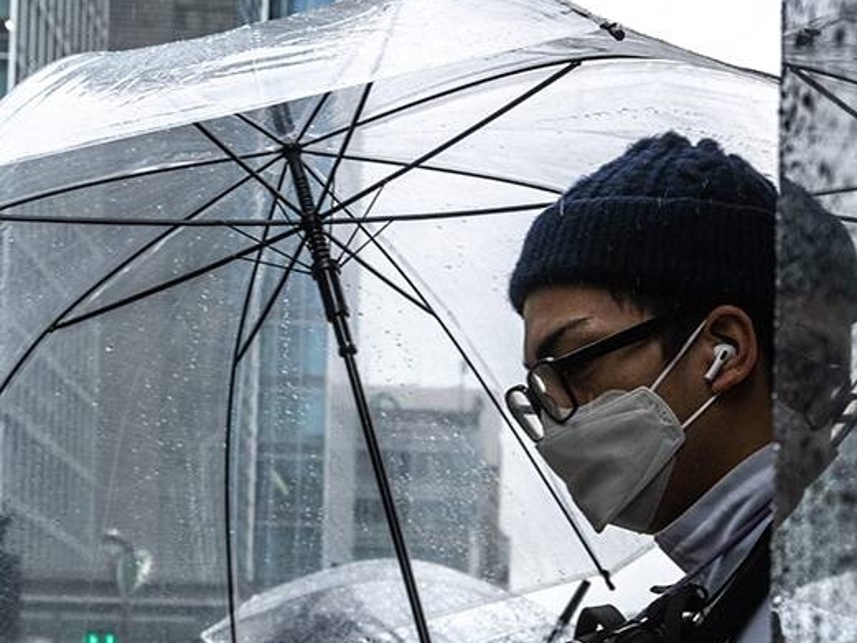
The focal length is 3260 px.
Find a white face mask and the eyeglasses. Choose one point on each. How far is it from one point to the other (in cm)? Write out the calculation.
White face mask: pixel (620, 452), depth: about 210.8 cm
Eyeglasses: pixel (559, 378), depth: about 217.6 cm
Gap across the image: about 6.7 cm
Depth gap = 217.6 - 210.8 = 6.8 cm
Straight-line distance = sqrt(gap across the image^2 + depth gap^2) = sqrt(6.7^2 + 6.8^2) = 9.5 cm
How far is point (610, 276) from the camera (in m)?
2.13
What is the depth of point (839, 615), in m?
1.45
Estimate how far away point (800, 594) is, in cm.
145.3
